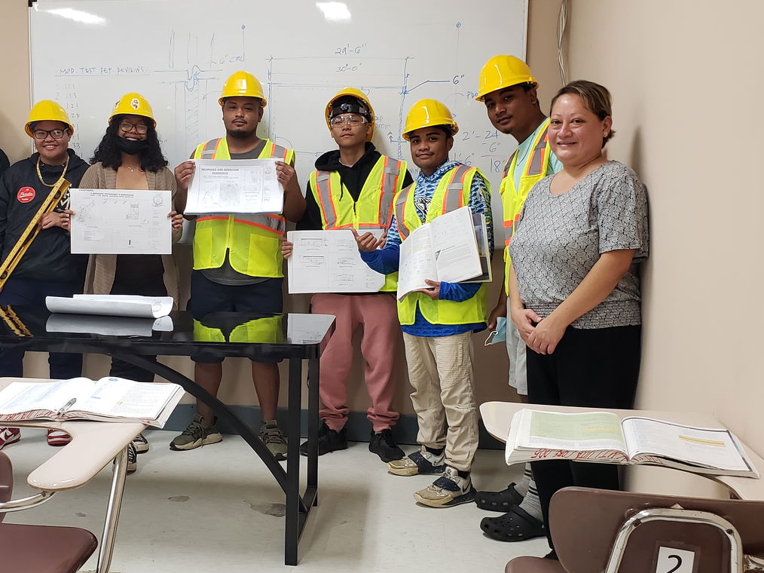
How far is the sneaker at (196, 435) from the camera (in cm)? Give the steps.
Edges: (169, 447), (221, 434)
True span across the line of sight ≈ 26.3 cm
Apparent span = √((221 − 169)² + (447 − 434)²) = 54 px
Focal length ≈ 900 px
Distance = focal length × true span / apparent span = 900 × 26.3 / 54 = 438.3 cm
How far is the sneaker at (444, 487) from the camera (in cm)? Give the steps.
Edges: (414, 496), (471, 481)
True span across the line of sight ≈ 24.1 cm
Apparent span = √((471 − 414)² + (496 − 481)²) = 59 px
Distance = focal length × true span / apparent span = 900 × 24.1 / 59 = 367.6 cm
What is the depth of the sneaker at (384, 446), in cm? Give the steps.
Edges: (374, 432), (392, 462)
True span across the line of sight ≈ 16.6 cm
Apparent span = √((392 − 374)² + (462 − 432)²) = 35 px
Distance = focal length × true span / apparent span = 900 × 16.6 / 35 = 426.9 cm
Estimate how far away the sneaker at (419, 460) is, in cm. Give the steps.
Edges: (387, 464), (444, 461)
True span across the line of sight ≈ 25.5 cm
Apparent span = √((444 − 387)² + (464 − 461)²) = 57 px
Distance = focal length × true span / apparent span = 900 × 25.5 / 57 = 402.6 cm
